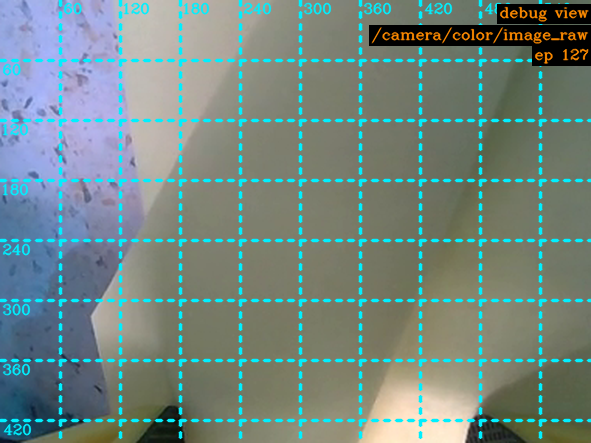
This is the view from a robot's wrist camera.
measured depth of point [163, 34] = 94 mm
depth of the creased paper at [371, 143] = 76 mm
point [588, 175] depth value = 70 mm
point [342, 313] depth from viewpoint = 85 mm
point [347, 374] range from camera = 89 mm
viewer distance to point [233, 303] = 89 mm
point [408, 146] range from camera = 75 mm
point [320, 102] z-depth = 77 mm
